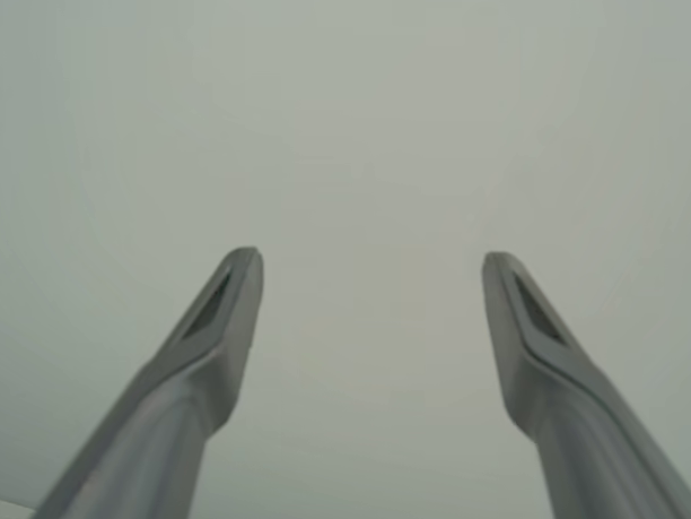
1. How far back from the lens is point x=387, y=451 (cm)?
47.5cm.
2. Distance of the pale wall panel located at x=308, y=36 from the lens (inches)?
15.4in.
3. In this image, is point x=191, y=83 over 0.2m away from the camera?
Yes.
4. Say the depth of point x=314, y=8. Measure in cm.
38.5cm.
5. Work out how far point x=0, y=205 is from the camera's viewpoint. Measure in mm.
461mm.
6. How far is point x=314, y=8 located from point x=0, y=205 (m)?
0.308m.
